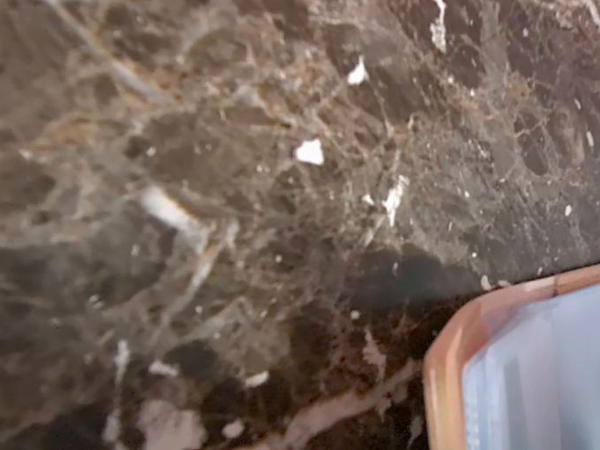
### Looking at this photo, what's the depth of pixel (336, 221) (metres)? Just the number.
0.118

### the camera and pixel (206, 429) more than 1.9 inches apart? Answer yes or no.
yes

